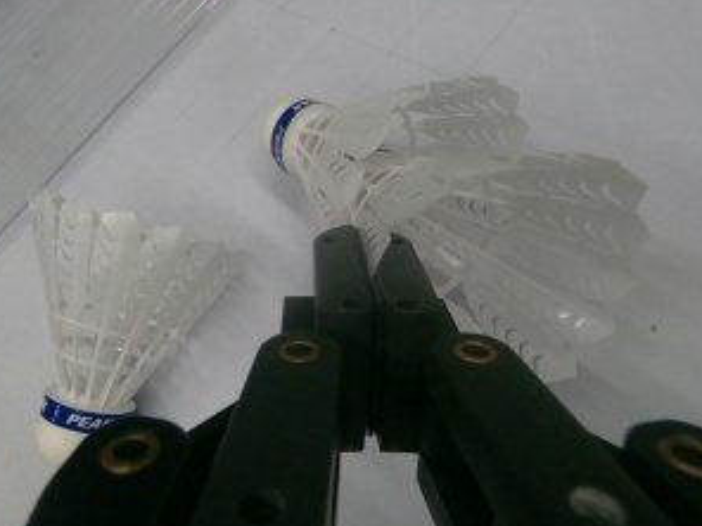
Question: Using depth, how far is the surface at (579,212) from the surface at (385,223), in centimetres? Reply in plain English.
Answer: The real-world distance between the surface at (579,212) and the surface at (385,223) is approximately 4.2 cm.

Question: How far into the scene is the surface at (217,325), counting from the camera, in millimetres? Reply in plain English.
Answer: In camera coordinates, the surface at (217,325) has a depth of 164 mm.

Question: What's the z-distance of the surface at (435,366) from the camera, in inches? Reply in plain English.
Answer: The camera sees the surface at (435,366) at a depth of 2.9 in.

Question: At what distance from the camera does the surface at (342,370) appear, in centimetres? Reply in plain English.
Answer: The surface at (342,370) appears at a camera distance of 7.5 cm.

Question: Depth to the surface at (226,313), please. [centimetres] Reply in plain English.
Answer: The estimated depth of the surface at (226,313) from the camera is 16.5 cm.

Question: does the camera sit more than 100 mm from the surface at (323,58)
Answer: yep

